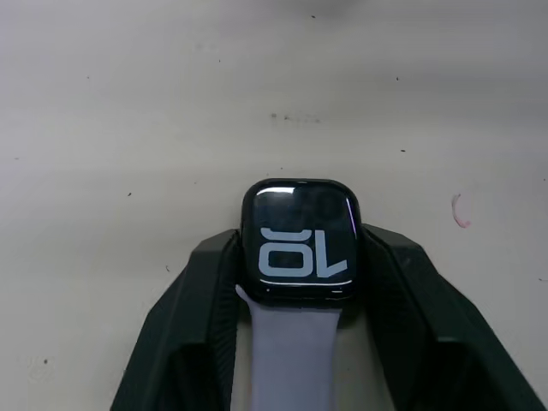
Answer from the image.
Q1. For pixel <322, 335> and pixel <419, 217>, whose distance to the camera is larger?
A1. Pixel <419, 217> is further away.

Q2. For the pale-lavender strap at <295, 351> and pixel <384, 169>, whose distance to the camera is larger?
A2. Pixel <384, 169> is further away.

Q3. For pixel <391, 260> and pixel <242, 169>, whose distance to the camera is larger?
A3. Pixel <242, 169> is further away.

Q4. Say how far pixel <419, 217> is from the pale-lavender strap at <295, 351>. (Unit: inches)
A4. I get 2.2 inches.

Q5. Does the gap between the lens and pixel <211, 197> exceed 3.2 inches? Write 1 for yes and 0 for no.
A5. 1

Q6. Estimate how far from the lens pixel <366, 231> is. (Unit: inches)
A6. I'd say 3.7 inches.

Q7. So how far is pixel <391, 260> from pixel <366, 231>? (Unit: inches)
A7. Straight line: 0.7 inches.

